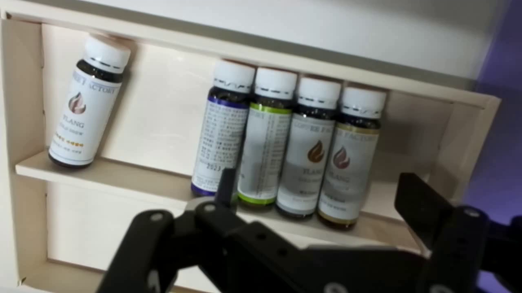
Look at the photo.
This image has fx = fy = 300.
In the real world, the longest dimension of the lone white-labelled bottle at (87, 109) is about 7.9 centimeters.
